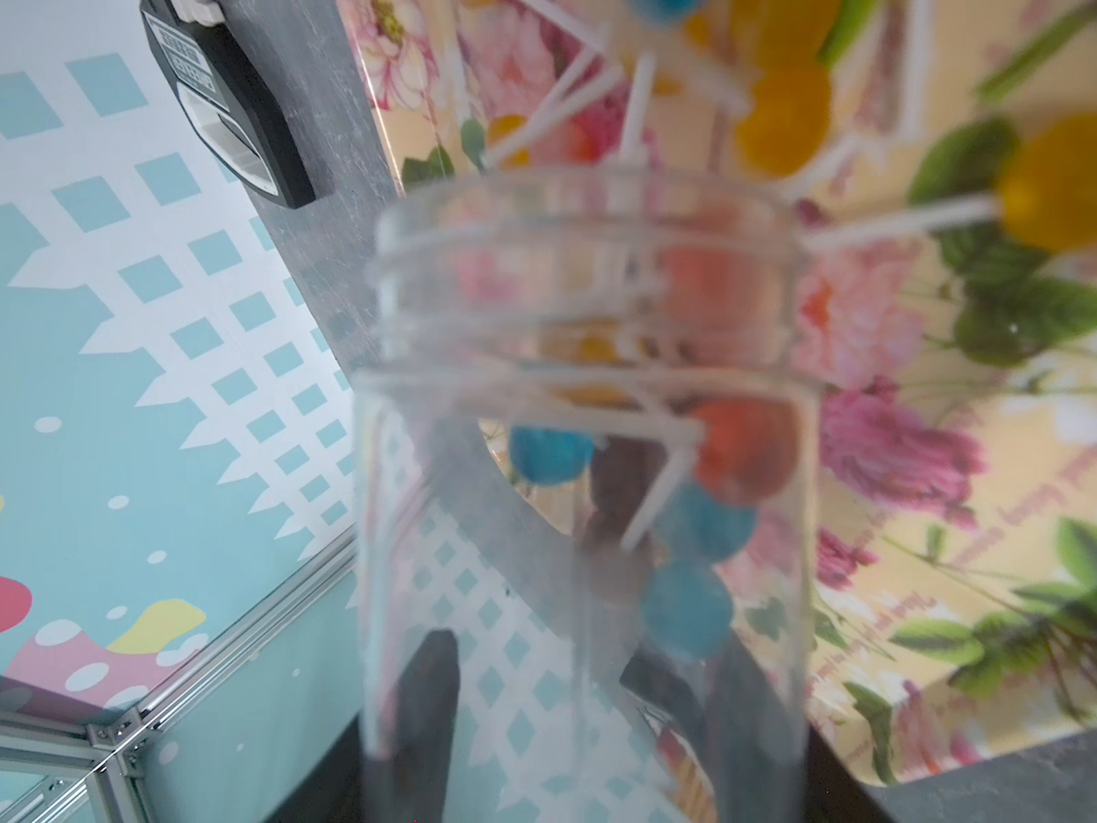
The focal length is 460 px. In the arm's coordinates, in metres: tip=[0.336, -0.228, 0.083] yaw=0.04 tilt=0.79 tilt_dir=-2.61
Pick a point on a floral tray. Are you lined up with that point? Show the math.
Floral tray: pixel (1020, 598)
Where the gripper would land if lowered vertically: (740, 443)
Offset right in the picture ≈ 0.065 m
Offset up in the picture ≈ 0.002 m
Picture right, in the arm's axes = (cos(yaw), sin(yaw)) = (cos(0.04), sin(0.04)) = (0.999, 0.040)
Picture up, in the arm's axes = (-sin(yaw), cos(yaw)) = (-0.040, 0.999)
Move = offset right × picture right + offset up × picture up = 0.065 × (0.999, 0.040) + 0.002 × (-0.040, 0.999) = (0.065, 0.005) m
Target = tip + move = (0.336, -0.228) + (0.065, 0.005) = (0.401, -0.223) m
Distance to move = √(0.065² + 0.005²) = 0.065 m
Lined up (within 0.02 m)? 0.065 ≥ 0.02, so no
